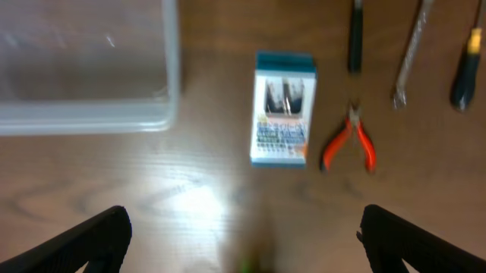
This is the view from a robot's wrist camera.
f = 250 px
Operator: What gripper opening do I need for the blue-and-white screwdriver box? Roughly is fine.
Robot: ~8 centimetres
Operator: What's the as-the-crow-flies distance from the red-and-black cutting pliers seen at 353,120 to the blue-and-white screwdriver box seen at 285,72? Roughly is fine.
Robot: ~12 centimetres
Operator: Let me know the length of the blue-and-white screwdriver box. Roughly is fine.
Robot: ~15 centimetres
